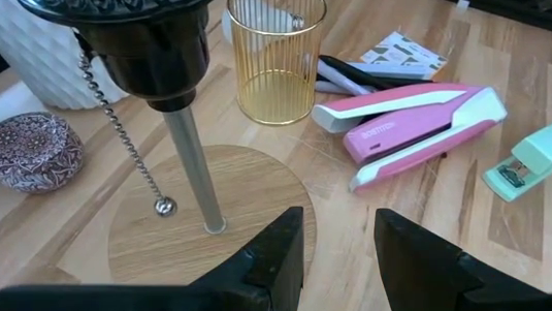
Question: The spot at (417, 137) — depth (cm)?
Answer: 28.5 cm

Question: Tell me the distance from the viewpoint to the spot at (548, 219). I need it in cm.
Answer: 27.4 cm

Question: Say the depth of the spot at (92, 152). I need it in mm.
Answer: 309 mm

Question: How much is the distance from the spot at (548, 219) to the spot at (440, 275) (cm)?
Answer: 30.3 cm

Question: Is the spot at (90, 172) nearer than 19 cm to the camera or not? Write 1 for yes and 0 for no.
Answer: 0

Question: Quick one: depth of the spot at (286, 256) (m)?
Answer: 0.073 m

